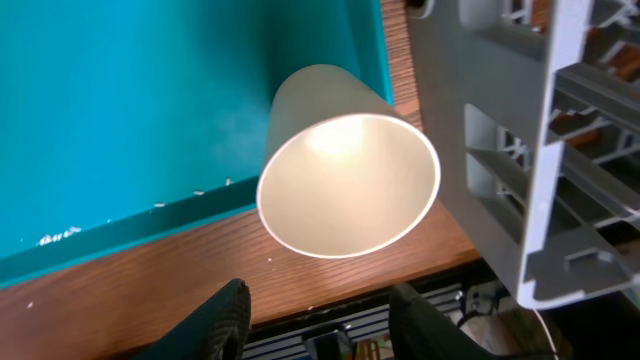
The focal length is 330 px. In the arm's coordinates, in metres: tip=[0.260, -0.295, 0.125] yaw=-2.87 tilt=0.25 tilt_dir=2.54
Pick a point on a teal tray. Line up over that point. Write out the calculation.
Teal tray: pixel (141, 79)
Where the gripper would land: (285, 109)
Gap right in the image ≈ -0.076 m
Gap up in the image ≈ 0.022 m
Image right, in the arm's axes = (cos(yaw), sin(yaw)) = (cos(-2.87), sin(-2.87)) = (-0.963, -0.268)
Image up, in the arm's axes = (-sin(yaw), cos(yaw)) = (0.268, -0.963)
Move = gap right × image right + gap up × image up = -0.076 × (-0.963, -0.268) + 0.022 × (0.268, -0.963) = (0.079, -0.001) m
New position = tip + move = (0.260, -0.295) + (0.079, -0.001) = (0.339, -0.296) m
Length of the move = √(0.079² + (-0.001)²) = 0.079 m
Lined up already (within 0.02 m)? 0.079 ≥ 0.02, so no
